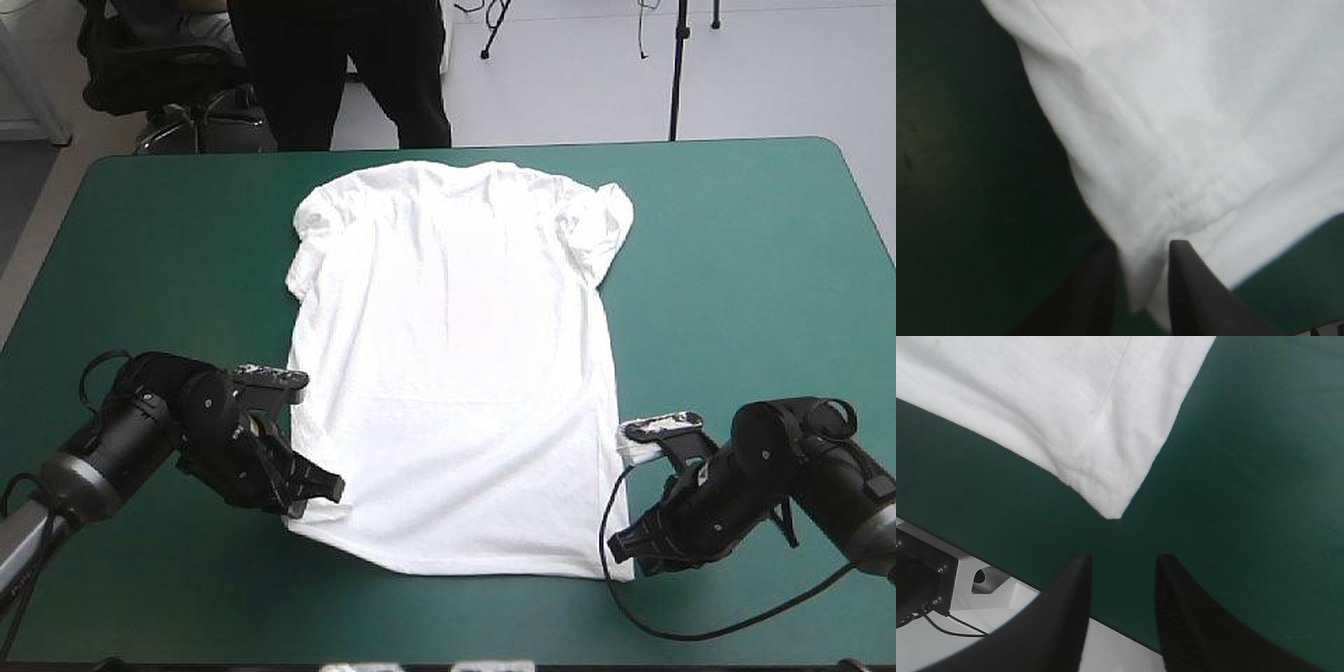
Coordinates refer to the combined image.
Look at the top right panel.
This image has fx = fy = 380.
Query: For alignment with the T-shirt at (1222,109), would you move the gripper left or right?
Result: Right.
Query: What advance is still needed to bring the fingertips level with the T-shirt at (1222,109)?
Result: About 7 centimeters.
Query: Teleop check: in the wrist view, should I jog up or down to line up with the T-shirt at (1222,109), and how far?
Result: Up: 4 centimeters.
